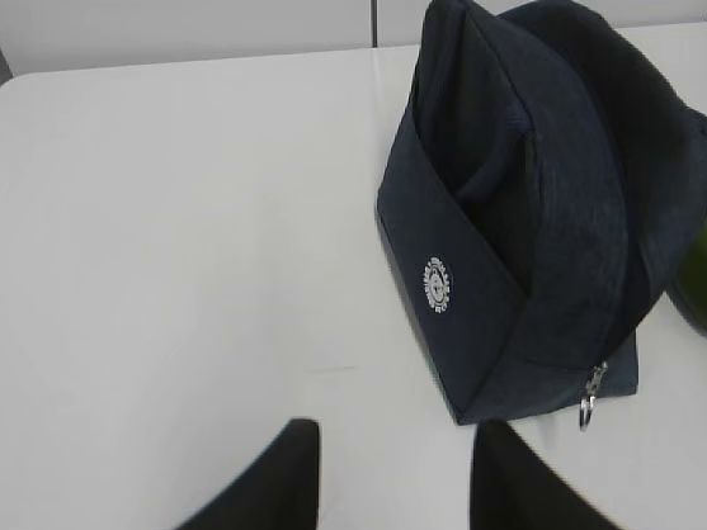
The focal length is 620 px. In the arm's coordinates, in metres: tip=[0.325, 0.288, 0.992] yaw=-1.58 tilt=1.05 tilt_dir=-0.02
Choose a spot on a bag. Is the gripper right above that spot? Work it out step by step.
Bag: at (538, 214)
Going straight down, the gripper lands: below the image
Gap right in the image ≈ 0.062 m
Gap up in the image ≈ 0.139 m
Image right, in the arm's axes = (cos(yaw), sin(yaw)) = (cos(-1.58), sin(-1.58)) = (-0.009, -1.000)
Image up, in the arm's axes = (-sin(yaw), cos(yaw)) = (1.000, -0.009)
Move = gap right × image right + gap up × image up = 0.062 × (-0.009, -1.000) + 0.139 × (1.000, -0.009) = (0.138, -0.063) m
Goal = tip + move = (0.325, 0.288) + (0.138, -0.063) = (0.463, 0.225) m
Length of the move = √(0.138² + (-0.063)²) = 0.152 m
Lined up (within 0.02 m)? 0.152 ≥ 0.02, so no
